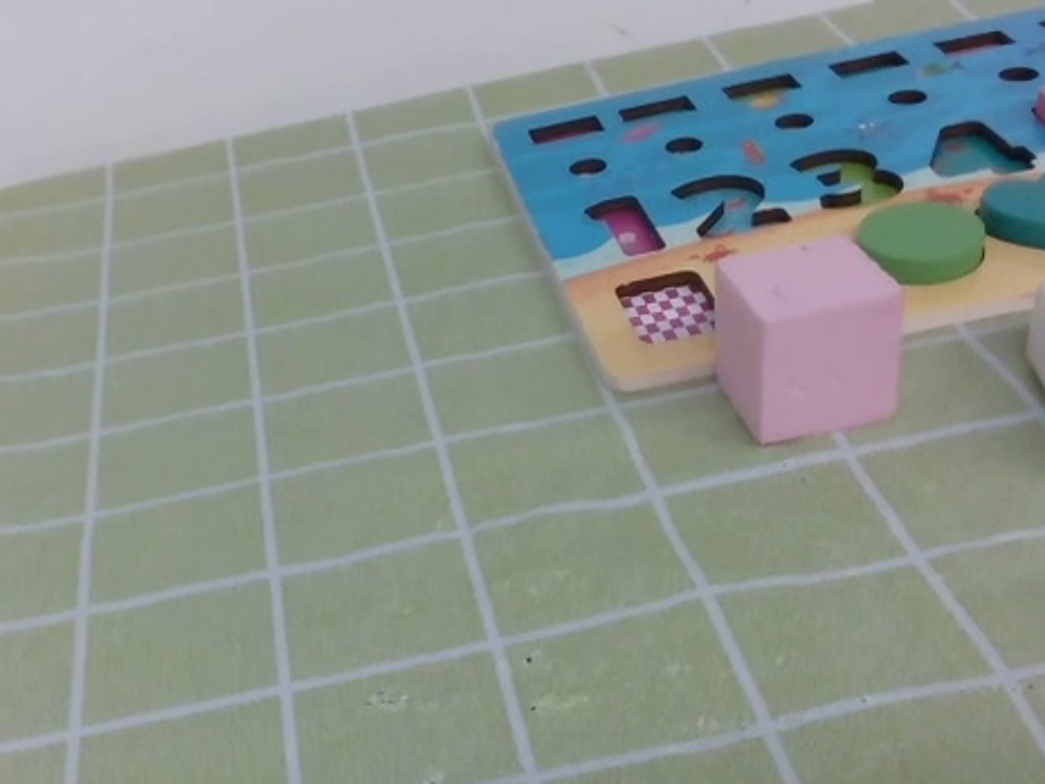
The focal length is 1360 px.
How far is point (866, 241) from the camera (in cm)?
39.6
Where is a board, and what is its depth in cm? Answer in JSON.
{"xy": [639, 189], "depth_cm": 45.9}
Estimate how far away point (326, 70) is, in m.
0.584
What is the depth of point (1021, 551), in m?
0.308
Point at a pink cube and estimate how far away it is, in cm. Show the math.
Pixel: (807, 313)
Edges: (792, 244), (828, 430)
Apparent span = √((828 − 792)² + (430 − 244)²) = 189 px
Actual span ≈ 4.8 cm
Depth = focal length × actual span / apparent span = 1360 × 4.8 / 189 = 34.5 cm
